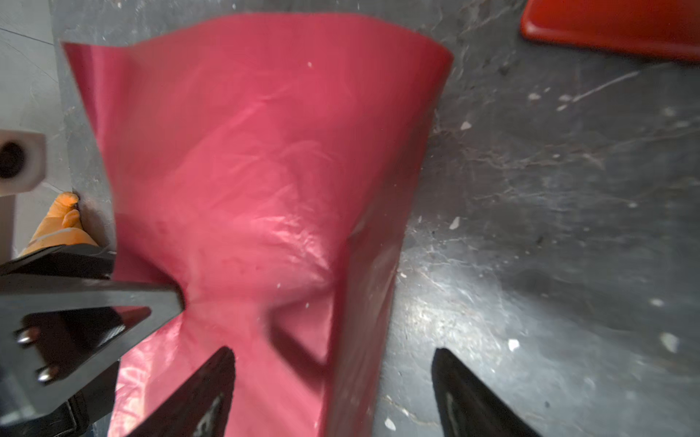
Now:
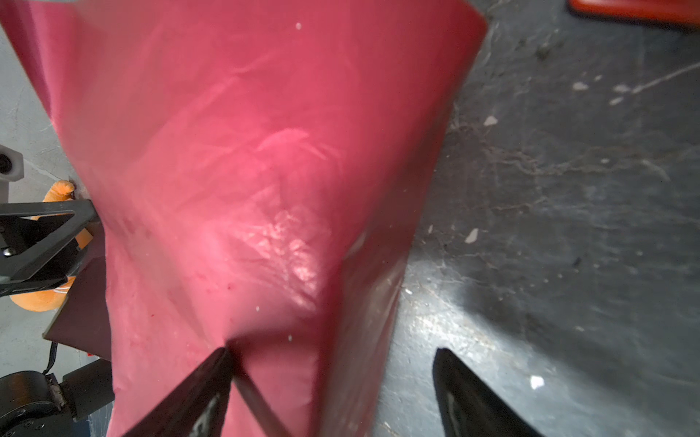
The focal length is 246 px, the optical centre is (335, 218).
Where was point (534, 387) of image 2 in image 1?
[511, 349]
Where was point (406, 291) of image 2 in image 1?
[401, 275]
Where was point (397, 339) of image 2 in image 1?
[395, 318]
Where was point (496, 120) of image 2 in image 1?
[470, 125]
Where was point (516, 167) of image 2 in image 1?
[488, 163]
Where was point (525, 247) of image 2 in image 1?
[498, 230]
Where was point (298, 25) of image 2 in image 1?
[309, 64]
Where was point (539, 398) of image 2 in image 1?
[516, 358]
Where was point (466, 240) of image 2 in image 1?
[450, 227]
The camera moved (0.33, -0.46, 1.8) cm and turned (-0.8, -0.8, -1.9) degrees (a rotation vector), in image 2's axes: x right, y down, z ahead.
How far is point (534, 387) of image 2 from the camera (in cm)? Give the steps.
Same point in image 1: (511, 349)
Lens distortion: small, but non-square pixels can throw off triangulation
Estimated depth ≈ 10.3 cm
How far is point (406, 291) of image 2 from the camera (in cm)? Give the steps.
Same point in image 1: (401, 275)
Lens distortion: small
With the camera's turn undone = (401, 275) rotated by (0.8, 0.8, 1.9) degrees = (403, 274)
Shift in y = 274 − 291 = -17 px
Pixels from centre = 274 − 218 = 56 px
Depth = (focal length × move down − pixels from centre × move ahead) / shift = (246 × (-0.46) − 56 × 1.8) / (-17) = (-113.16 − 100.8) / (-17) = -213.96 / (-17) = 12.6 cm
